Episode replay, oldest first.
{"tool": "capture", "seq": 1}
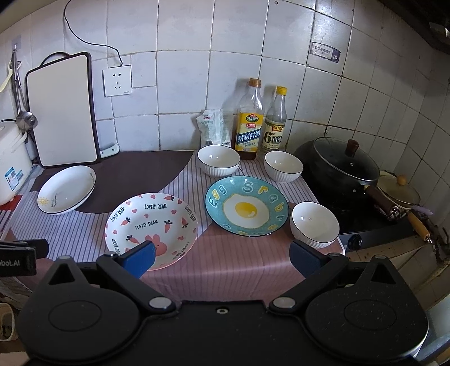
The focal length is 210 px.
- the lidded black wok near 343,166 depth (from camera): 53 cm
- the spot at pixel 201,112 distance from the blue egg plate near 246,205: 33 cm
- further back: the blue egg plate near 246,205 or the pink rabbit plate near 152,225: the blue egg plate
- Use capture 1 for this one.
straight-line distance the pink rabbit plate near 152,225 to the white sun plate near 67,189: 32 cm
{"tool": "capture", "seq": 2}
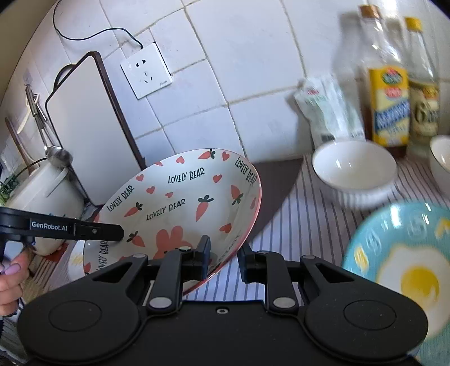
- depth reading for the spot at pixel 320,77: 28 cm
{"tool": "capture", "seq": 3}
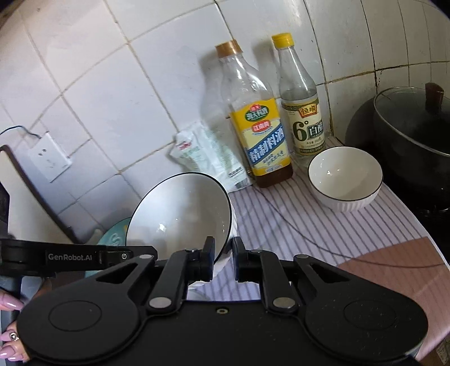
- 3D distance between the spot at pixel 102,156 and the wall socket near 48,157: 13 cm
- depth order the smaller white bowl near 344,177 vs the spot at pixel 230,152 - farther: the spot at pixel 230,152
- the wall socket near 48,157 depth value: 32 cm
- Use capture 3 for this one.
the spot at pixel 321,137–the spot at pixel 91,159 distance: 44 cm
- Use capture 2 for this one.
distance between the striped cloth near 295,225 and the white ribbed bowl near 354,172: 12 cm
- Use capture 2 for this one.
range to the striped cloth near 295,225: 26 cm
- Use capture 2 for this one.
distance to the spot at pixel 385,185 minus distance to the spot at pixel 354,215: -6 cm
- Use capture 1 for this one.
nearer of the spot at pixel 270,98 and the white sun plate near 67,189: the white sun plate near 67,189
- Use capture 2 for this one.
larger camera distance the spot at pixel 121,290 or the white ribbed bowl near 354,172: the white ribbed bowl near 354,172
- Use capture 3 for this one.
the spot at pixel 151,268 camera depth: 8 cm
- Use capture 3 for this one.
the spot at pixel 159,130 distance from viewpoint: 35 cm
